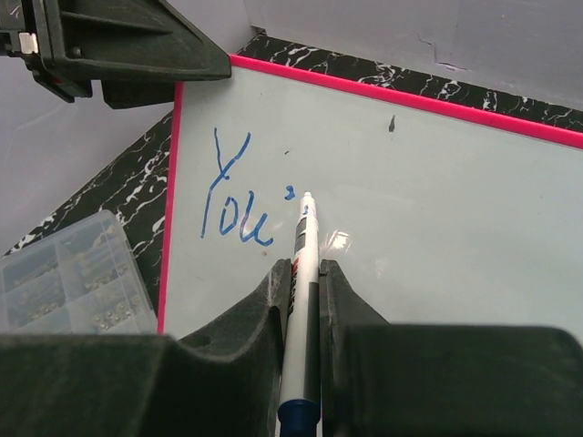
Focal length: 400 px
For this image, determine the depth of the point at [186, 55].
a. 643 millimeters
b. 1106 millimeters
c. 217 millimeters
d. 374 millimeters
c.

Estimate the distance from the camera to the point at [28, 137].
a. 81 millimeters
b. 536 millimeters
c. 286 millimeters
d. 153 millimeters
b.

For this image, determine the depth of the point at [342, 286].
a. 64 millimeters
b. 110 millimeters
b.

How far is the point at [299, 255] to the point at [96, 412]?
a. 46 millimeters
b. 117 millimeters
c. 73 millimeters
b.

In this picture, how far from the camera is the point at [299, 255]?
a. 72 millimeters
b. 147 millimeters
b.

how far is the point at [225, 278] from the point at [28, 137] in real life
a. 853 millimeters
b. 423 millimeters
b.

